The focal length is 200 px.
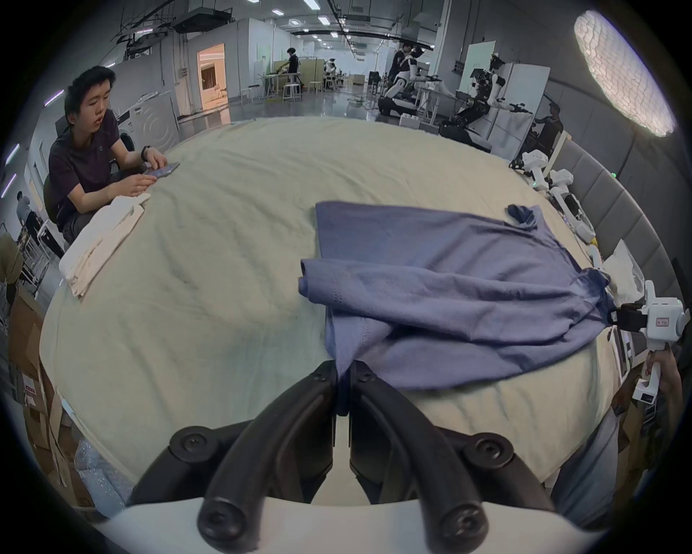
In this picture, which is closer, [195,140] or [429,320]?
[429,320]

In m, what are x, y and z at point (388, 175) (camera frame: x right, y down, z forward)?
(0.089, -0.218, 0.396)

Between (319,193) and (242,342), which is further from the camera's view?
(319,193)

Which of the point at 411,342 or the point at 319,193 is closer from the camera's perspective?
the point at 411,342

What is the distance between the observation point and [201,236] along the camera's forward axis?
0.831 feet

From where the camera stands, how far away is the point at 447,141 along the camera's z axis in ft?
2.311

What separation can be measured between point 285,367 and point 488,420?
0.216 metres

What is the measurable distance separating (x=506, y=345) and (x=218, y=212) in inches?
17.92

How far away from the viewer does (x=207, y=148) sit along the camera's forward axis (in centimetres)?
47.7

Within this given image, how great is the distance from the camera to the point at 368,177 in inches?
14.90

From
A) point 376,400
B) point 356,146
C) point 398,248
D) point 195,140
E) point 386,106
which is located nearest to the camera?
point 376,400

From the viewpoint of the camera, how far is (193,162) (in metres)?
0.416

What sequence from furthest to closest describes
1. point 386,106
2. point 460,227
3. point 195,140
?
1. point 386,106
2. point 195,140
3. point 460,227

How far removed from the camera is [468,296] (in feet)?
0.701

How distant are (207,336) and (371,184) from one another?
0.361 m

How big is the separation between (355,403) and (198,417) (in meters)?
0.172

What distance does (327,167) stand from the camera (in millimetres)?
390

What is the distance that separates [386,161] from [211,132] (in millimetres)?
802

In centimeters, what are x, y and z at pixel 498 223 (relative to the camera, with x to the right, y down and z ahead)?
(31.4, -11.1, 33.6)

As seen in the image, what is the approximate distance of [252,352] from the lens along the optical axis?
0.176 metres

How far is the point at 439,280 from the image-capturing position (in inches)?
8.16

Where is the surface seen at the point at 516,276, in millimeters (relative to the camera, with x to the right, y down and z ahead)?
(275, -1, 257)

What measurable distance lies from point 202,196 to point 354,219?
0.302 m
